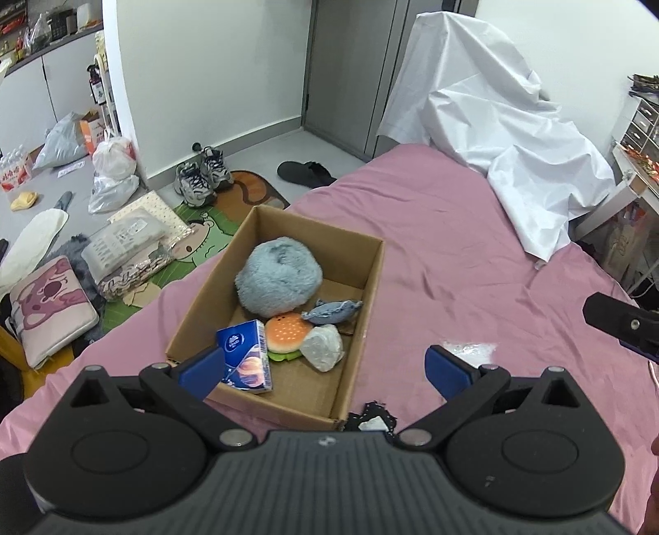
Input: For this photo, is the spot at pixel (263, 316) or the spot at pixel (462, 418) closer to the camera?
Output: The spot at pixel (462, 418) is closer.
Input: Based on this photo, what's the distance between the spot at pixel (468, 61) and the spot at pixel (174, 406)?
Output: ~0.881 meters
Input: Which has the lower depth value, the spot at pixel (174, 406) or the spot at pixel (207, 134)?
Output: The spot at pixel (174, 406), it seems.
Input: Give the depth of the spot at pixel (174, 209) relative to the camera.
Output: Depth: 1.089 meters.
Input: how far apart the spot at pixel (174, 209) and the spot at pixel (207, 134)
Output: Somewhere around 0.400 meters.
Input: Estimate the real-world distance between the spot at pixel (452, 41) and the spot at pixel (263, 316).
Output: Approximately 0.747 meters.
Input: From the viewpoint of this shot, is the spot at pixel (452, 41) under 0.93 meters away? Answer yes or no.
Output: yes
